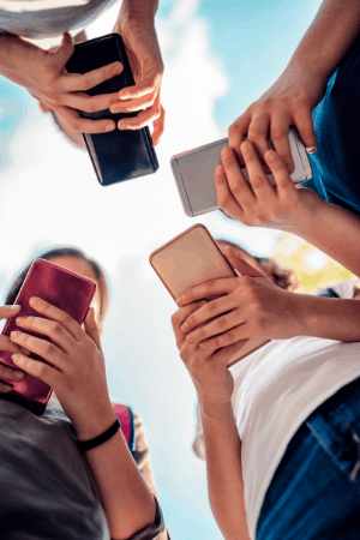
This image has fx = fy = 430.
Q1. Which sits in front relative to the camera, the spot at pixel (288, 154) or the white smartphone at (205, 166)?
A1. spot at pixel (288, 154)

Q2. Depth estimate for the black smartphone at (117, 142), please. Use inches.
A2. 17.4

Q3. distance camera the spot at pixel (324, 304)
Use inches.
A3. 15.9

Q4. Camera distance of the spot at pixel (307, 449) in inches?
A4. 12.9

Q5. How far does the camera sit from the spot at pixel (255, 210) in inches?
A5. 15.2

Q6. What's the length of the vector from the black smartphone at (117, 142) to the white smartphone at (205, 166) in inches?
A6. 3.8

